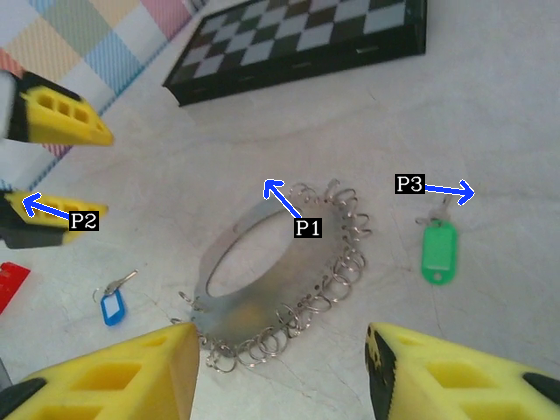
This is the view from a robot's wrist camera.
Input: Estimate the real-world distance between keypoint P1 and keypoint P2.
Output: approximately 21.2 cm
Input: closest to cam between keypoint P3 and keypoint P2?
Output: keypoint P2
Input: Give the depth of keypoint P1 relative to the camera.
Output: approximately 36.4 cm
